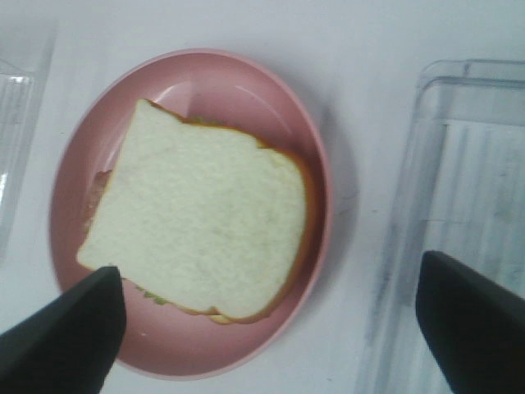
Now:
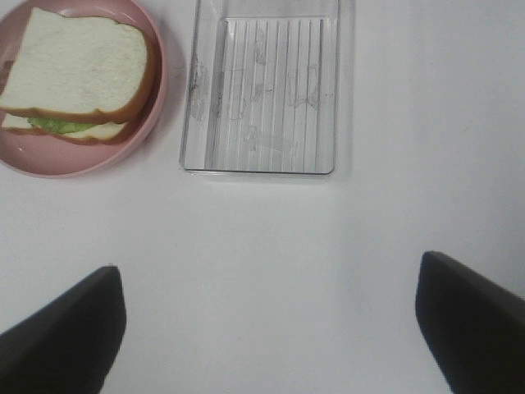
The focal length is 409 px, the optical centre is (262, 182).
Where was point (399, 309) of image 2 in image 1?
out of view
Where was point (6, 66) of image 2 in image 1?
[97, 180]
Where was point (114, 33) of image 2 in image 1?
[252, 166]
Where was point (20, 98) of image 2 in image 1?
[108, 256]
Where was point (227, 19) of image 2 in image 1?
[448, 121]
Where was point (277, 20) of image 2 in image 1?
out of view
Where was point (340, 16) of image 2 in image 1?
out of view
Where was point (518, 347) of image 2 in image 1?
on the gripper
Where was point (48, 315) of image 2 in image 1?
on the gripper
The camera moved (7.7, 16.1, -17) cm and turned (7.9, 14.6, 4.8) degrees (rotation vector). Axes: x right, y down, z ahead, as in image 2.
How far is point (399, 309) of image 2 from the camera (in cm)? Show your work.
Match in image 1: out of view, so can't triangulate
Depth by eye ≈ 34.5 cm
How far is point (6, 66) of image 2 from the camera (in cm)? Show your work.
Match in image 1: (97, 180)
Lens distortion: small
Corrected for the turn = (97, 180) rotated by (-7.9, -14.6, -4.8) degrees = (-41, 262)
Disparity in y = 262 − 66 = 196 px
Pixels from centre = 262 − 182 = 80 px
Depth = (focal length × move down − pixels from centre × move ahead) ÷ disparity = (409 × 16.1 − 80 × (-17)) ÷ 196 = (6584.9 − (-1360)) ÷ 196 = 7944.9 ÷ 196 = 40.5 cm
